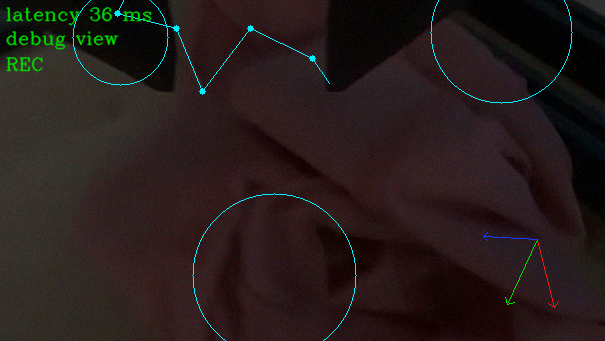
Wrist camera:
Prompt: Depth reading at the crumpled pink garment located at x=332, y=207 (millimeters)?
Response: 120

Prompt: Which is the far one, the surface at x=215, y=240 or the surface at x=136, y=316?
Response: surface at x=136, y=316

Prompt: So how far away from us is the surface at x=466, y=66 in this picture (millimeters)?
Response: 143

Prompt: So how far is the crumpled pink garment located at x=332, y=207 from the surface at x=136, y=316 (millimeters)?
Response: 67

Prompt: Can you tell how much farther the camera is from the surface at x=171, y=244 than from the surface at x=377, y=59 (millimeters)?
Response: 31

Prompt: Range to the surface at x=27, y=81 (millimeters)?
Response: 187

